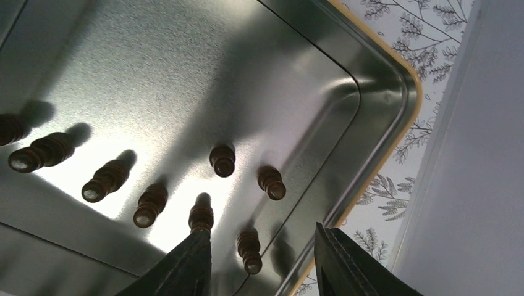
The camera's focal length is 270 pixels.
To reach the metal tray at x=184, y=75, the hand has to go left.
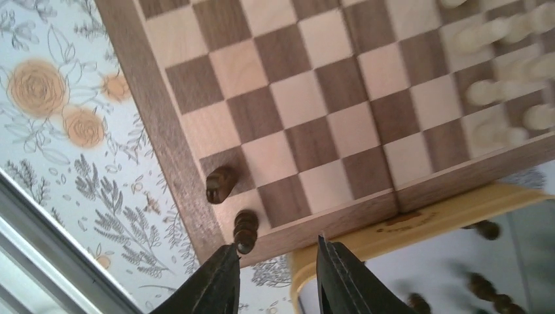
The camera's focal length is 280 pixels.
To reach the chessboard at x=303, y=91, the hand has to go right.
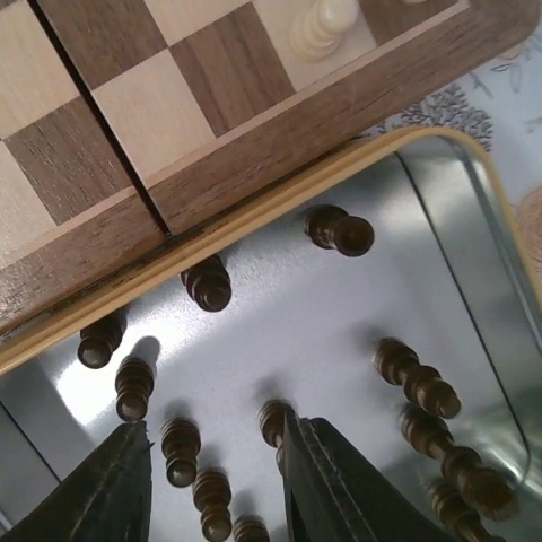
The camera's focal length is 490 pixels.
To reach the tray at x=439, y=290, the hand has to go right.
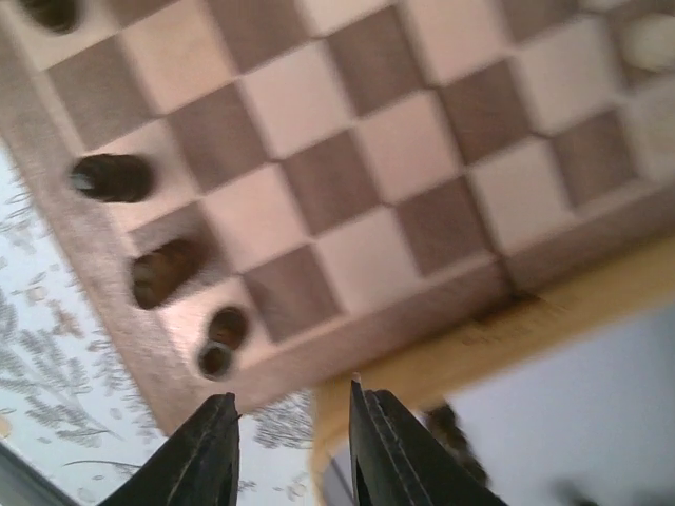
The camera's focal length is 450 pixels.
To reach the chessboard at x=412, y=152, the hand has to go right.
